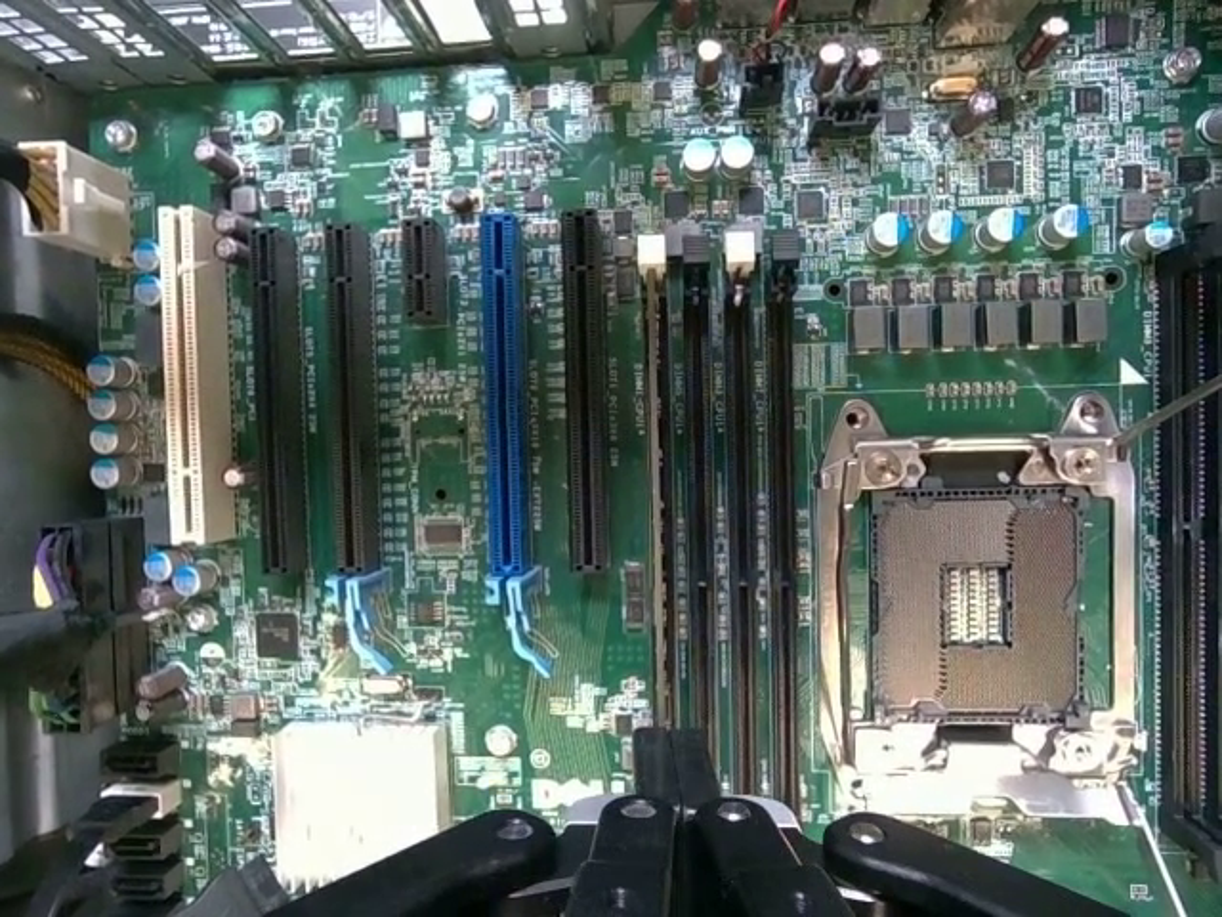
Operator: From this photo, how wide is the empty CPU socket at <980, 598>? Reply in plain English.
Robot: It measures about 4.8 cm.
